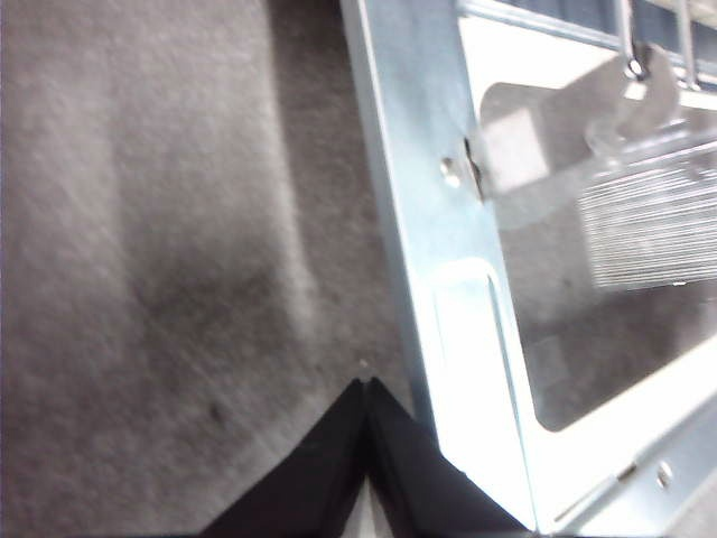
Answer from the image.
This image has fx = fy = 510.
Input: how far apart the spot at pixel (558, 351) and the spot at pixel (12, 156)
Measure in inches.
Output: 6.9 in.
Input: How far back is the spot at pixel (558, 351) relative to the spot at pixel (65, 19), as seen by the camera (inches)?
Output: 3.0 in.
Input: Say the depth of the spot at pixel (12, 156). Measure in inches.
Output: 4.1 in.
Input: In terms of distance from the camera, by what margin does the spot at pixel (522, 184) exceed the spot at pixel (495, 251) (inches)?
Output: 1.3 in.
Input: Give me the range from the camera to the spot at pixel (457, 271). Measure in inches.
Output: 4.1 in.
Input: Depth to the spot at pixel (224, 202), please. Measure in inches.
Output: 5.1 in.
